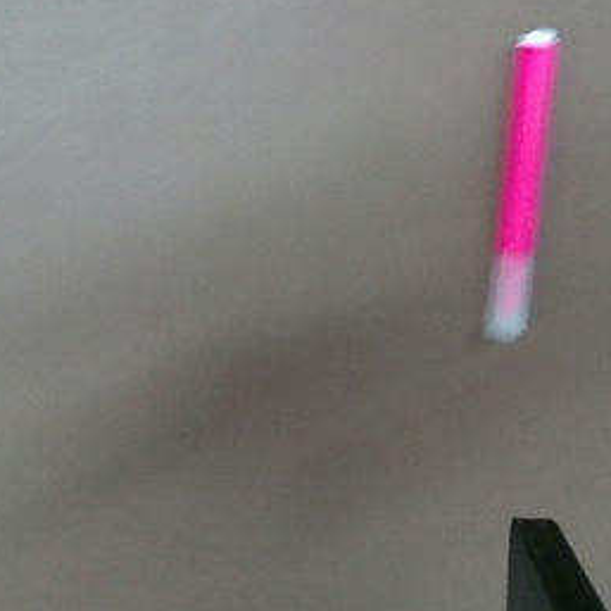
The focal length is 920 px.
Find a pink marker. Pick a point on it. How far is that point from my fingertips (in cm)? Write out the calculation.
Where the fingertips would meet: pixel (239, 539), depth ≈ 16.4 cm
Pink marker: pixel (536, 55), depth ≈ 39.9 cm
Ahead = object depth - fingertip depth = 39.9 - 16.4 = 23.5 cm
Right of the fingertips ≈ 11.4 cm
Down from the fingertips ≈ -12.1 cm
Straight-line distance = √(ahead² + right² + down²) = √(23.5² + 11.4² + (-12.1)²) = 28.8 cm
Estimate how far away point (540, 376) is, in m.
0.413
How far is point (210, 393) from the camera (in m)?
0.395
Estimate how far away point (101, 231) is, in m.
0.384
